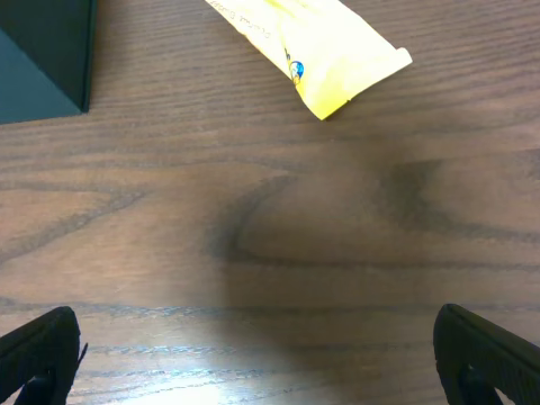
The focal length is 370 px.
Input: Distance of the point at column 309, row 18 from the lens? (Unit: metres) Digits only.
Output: 0.193
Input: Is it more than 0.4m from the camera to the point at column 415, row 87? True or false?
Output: False.
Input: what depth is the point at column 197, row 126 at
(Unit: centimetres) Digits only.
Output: 20.9
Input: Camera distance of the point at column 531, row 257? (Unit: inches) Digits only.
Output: 7.2
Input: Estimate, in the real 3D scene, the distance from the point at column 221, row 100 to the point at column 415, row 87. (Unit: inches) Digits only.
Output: 4.4
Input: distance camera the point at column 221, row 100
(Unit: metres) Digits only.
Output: 0.213
